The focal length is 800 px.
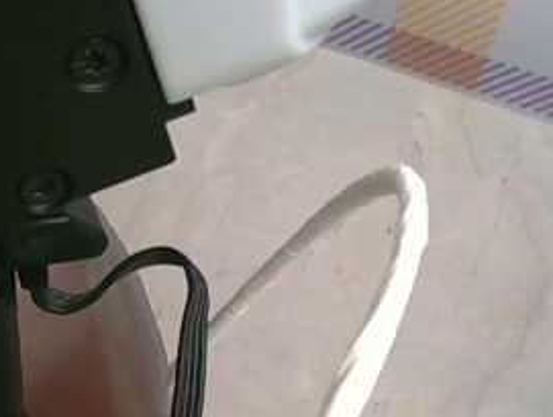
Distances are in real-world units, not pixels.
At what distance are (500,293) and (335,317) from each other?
11.4cm

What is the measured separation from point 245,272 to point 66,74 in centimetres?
44.6

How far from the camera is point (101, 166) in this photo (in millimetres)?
98

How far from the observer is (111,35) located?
0.277 feet

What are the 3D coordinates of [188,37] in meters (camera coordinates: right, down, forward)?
(-0.010, -0.018, 0.089)

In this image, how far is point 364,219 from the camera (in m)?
0.571

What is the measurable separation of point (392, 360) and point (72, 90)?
42.7cm

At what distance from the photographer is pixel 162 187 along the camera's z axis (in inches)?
22.61

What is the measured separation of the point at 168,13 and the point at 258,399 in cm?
39.9

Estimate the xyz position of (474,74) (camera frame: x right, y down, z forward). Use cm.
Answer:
(17.5, -11.6, 75.1)

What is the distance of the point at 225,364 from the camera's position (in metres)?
0.476

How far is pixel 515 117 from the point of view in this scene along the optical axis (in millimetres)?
663

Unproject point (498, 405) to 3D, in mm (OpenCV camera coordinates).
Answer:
(132, 118, 475)

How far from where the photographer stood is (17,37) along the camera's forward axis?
0.265 feet

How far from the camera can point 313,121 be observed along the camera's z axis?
2.095ft

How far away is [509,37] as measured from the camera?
28.27 inches

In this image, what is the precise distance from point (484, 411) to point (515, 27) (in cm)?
36.5

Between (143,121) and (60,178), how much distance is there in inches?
0.50
